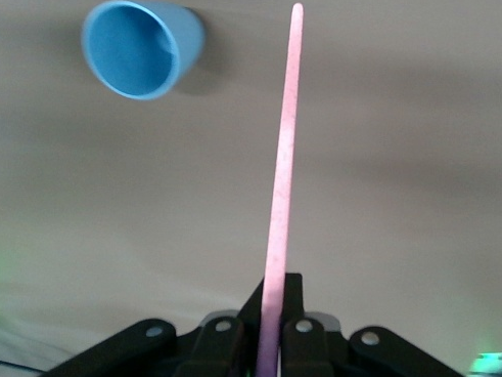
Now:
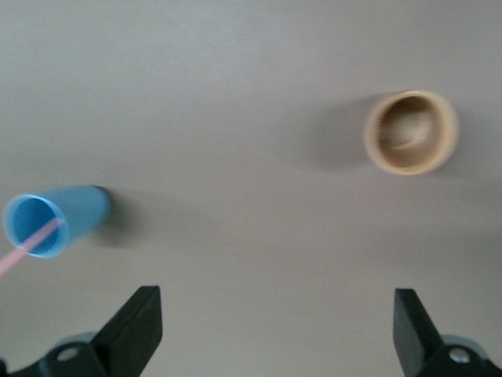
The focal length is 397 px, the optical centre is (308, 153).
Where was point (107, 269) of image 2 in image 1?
[200, 126]
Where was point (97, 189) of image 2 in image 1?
[189, 11]
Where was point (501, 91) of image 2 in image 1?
out of view
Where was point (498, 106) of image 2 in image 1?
out of view
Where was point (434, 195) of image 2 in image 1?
out of view
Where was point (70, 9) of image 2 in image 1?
out of view
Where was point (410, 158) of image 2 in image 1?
out of view
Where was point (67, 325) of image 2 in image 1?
[146, 193]
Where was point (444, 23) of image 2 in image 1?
out of view
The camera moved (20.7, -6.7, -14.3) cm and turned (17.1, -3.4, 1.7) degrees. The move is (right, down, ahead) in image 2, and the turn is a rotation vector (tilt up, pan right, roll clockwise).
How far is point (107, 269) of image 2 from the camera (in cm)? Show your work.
Same point in image 1: (200, 126)
Lens distortion: small
With the camera's turn undone = (200, 126) rotated by (-17.1, 3.4, -1.7) degrees = (224, 249)
Disparity in x = 224 - 107 = 117 px
Pixels from centre = 224 - 308 = -84 px
Depth = (focal length * move right - pixels from centre * move ahead) / disparity = (397 * 20.7 - (-84) * (-14.3)) / 117 = (8217.9 - 1201.2) / 117 = 7016.7 / 117 = 60.0 cm
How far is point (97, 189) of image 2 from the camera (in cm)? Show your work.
Same point in image 1: (189, 11)
Lens distortion: small
With the camera's turn undone = (189, 11) rotated by (-17.1, 3.4, -1.7) degrees = (218, 139)
Disparity in x = 218 - 97 = 121 px
Pixels from centre = 218 - 308 = -90 px
Depth = (focal length * move right - pixels from centre * move ahead) / disparity = (397 * 20.7 - (-90) * (-14.3)) / 121 = (8217.9 - 1287) / 121 = 6930.9 / 121 = 57.3 cm
